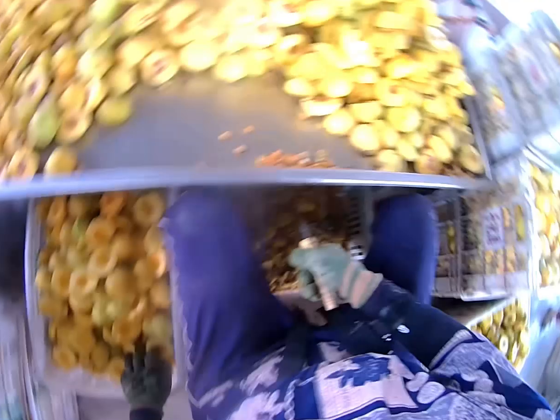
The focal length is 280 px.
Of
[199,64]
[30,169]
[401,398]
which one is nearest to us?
[401,398]

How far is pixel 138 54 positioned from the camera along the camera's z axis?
0.415 meters

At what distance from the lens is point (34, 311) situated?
0.410 m

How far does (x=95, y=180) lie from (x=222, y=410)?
0.425 metres

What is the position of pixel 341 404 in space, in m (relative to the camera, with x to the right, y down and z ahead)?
(0.066, 0.184, 0.220)

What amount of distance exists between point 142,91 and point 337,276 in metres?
0.477

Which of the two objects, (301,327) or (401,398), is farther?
(301,327)

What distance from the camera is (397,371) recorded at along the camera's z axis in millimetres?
265

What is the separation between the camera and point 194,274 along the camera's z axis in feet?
1.209

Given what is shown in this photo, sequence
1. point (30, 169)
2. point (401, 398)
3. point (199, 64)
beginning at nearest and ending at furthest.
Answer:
point (401, 398), point (30, 169), point (199, 64)

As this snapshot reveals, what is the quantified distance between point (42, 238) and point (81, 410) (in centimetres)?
60.3

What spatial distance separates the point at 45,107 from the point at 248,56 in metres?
0.382

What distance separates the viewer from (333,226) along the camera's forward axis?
2.449ft

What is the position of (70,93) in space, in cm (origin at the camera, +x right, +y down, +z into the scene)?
(-36.0, -21.6, 36.6)

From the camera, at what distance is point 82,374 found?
436 millimetres

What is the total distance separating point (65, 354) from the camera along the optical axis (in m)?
0.419

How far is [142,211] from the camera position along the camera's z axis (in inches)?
21.06

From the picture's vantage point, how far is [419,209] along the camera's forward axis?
491mm

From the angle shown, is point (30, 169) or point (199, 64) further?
point (199, 64)

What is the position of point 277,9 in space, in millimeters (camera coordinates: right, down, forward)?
(9, -347, 400)

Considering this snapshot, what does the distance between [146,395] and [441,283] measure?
0.854 meters

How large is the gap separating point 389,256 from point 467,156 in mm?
344
